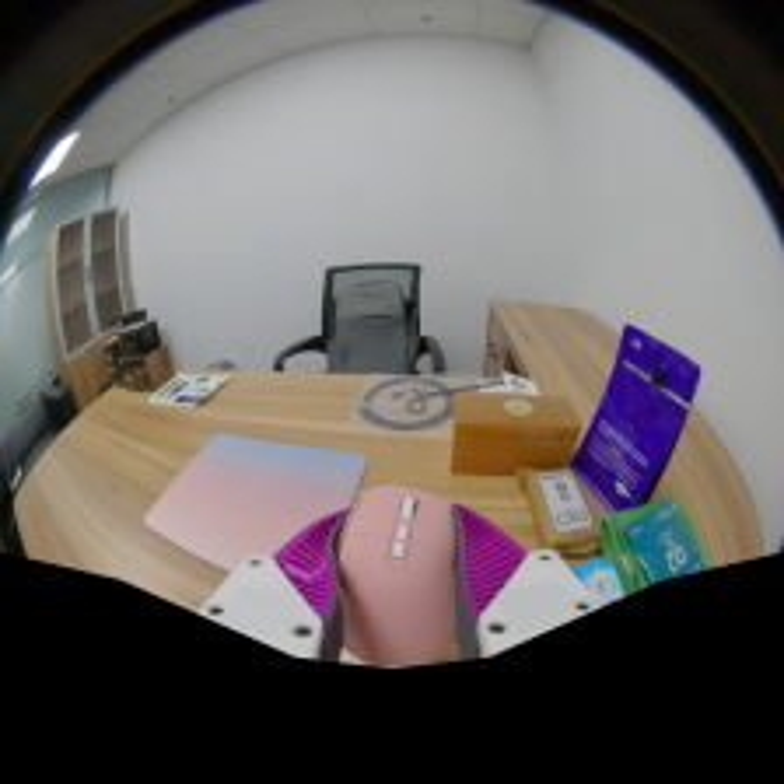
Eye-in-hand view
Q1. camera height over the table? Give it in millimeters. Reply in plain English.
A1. The camera is at 261 mm.

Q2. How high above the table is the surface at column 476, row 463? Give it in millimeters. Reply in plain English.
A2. It's 18 mm up.

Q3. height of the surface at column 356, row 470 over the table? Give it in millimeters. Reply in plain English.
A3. It's 0 mm up.

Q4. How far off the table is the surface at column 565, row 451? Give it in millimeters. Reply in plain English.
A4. It's 38 mm up.

